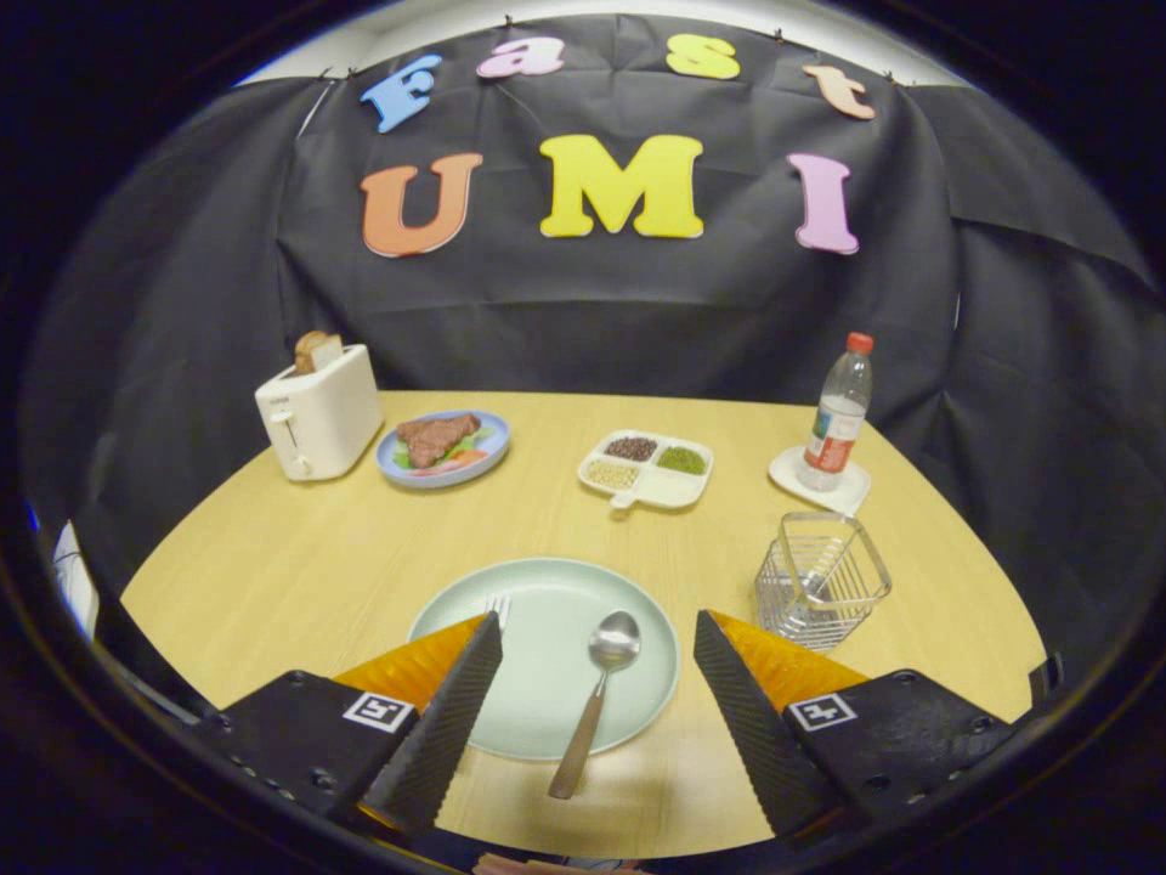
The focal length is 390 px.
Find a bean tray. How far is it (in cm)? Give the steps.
Position in the image: (624, 472)
Edges: (578, 469), (711, 469)
Apparent size = 711 - 578 = 133 px
True size ~ 16.9 cm
Distance = focal length * true size / apparent size = 390 * 16.9 / 133 = 49.6 cm
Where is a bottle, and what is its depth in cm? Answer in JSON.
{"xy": [850, 380], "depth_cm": 39.4}
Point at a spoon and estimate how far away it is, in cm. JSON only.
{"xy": [618, 639], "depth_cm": 26.1}
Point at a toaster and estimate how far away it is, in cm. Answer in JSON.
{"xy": [322, 415], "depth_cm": 39.6}
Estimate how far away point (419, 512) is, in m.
0.407
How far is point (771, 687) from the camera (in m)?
0.081
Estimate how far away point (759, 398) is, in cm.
90.7
